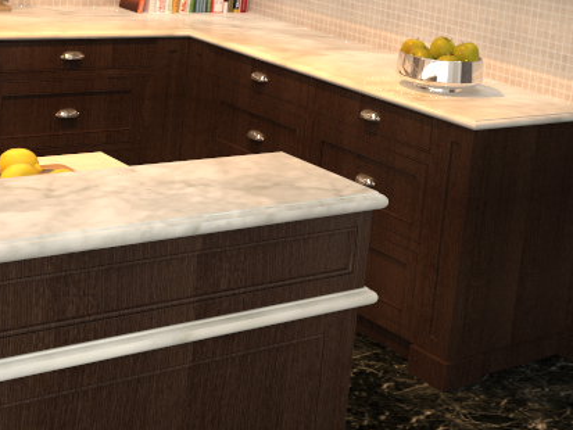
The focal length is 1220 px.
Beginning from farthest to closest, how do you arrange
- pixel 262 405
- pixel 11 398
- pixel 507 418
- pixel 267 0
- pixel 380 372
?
pixel 267 0
pixel 380 372
pixel 507 418
pixel 262 405
pixel 11 398

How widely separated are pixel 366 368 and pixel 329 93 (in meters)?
0.98

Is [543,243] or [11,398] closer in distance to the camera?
[11,398]

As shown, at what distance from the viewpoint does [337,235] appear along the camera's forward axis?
2236 millimetres

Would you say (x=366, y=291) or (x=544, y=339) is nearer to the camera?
(x=366, y=291)

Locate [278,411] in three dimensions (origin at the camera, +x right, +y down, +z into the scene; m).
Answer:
(-0.01, 0.35, 2.27)

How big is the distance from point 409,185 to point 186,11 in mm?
1861

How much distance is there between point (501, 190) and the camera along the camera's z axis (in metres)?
4.02

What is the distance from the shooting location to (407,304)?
422 centimetres

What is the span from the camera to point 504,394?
13.5 ft

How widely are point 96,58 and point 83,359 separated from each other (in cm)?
310

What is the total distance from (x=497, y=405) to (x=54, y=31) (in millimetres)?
2180

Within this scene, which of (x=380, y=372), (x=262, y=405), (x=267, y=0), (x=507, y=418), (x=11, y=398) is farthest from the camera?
(x=267, y=0)

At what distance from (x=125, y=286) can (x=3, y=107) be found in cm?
292

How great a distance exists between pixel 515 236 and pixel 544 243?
0.16 metres

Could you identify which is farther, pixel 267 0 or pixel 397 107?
pixel 267 0

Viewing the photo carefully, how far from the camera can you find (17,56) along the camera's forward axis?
4696mm

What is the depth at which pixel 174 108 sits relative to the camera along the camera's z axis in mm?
5182

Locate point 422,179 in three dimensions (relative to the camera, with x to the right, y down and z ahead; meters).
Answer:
(0.45, -0.12, 4.09)

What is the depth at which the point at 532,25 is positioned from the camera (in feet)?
14.4

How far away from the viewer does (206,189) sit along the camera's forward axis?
7.10 ft

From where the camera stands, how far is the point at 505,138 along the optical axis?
396 cm

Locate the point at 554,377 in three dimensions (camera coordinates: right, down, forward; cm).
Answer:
(92, 56, 427)
